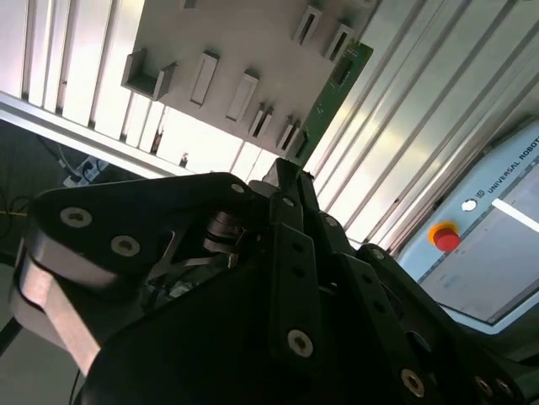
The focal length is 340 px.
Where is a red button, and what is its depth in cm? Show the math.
Location: (446, 238)
Opposite edges: (437, 230), (455, 248)
Apparent size = √((455 − 437)² + (248 − 230)²) = 25 px
Actual size ≈ 3.0 cm
Depth = focal length × actual size / apparent size = 340 × 3.0 / 25 = 40.8 cm
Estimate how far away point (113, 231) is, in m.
0.075
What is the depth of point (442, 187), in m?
0.431
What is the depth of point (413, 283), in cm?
11.5
